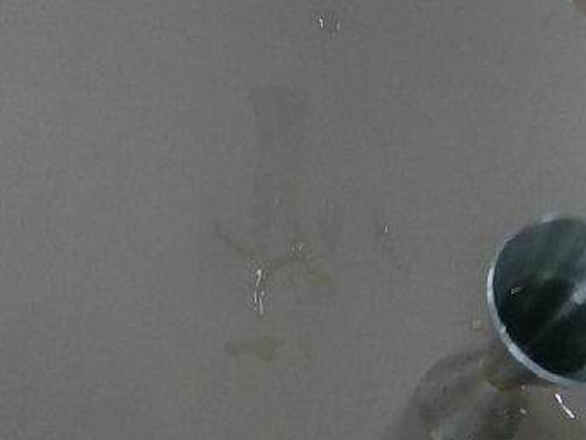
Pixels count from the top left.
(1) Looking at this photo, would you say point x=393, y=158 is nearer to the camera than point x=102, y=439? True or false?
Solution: False
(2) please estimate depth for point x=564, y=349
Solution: Roughly 23.4 cm
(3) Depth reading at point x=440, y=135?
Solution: Roughly 36.0 cm
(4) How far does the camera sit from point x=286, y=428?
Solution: Roughly 29.9 cm
